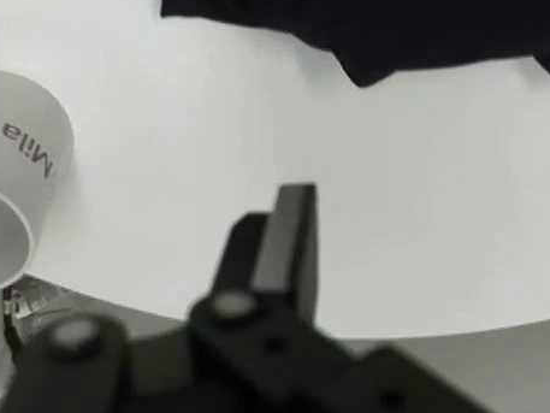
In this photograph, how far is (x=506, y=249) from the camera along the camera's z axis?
594mm

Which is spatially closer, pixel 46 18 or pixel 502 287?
pixel 46 18

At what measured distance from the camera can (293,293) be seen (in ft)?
0.41

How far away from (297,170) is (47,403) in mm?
457

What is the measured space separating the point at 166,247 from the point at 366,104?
0.17 metres

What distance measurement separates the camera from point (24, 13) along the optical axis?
0.49m

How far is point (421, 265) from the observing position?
605mm

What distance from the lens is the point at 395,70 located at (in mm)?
470

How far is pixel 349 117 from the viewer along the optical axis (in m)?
0.53

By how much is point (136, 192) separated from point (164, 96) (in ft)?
0.25

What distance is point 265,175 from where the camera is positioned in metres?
0.56

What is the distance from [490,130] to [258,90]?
0.472 ft

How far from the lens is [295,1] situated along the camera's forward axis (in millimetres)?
453

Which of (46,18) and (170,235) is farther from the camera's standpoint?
(170,235)

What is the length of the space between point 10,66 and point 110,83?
0.05m

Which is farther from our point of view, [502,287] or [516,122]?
[502,287]

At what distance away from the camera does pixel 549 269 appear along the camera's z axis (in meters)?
0.61

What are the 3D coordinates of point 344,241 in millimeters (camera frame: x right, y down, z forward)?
(47, 23, 591)

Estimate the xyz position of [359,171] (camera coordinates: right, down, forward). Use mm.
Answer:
(53, -22, 553)

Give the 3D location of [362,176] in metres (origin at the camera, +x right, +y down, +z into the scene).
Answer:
(0.055, -0.019, 0.555)

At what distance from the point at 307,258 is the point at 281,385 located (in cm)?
3.3
